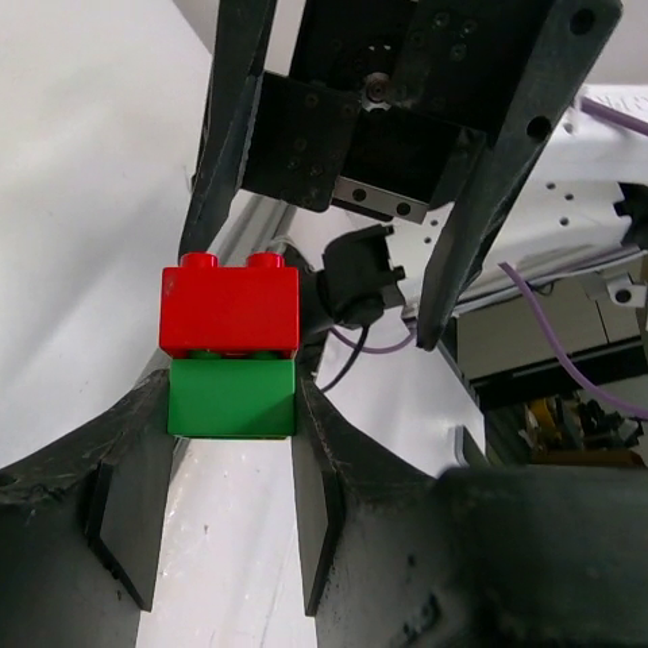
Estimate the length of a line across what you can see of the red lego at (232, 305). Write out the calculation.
True size ≈ 3.1 cm
Edges: (161, 305), (297, 305)
Size in pixels = 297 - 161 = 136 px
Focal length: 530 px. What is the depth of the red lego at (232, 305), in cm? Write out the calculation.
Distance = focal length · true size / size in pixels = 530 · 3.1 / 136 = 12.1 cm
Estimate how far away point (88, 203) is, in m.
0.445
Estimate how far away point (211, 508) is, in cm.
43.1
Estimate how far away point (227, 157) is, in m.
0.183
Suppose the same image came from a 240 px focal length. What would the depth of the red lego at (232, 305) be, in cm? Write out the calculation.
Distance = focal length · true size / size in pixels = 240 · 3.1 / 136 = 5.5 cm
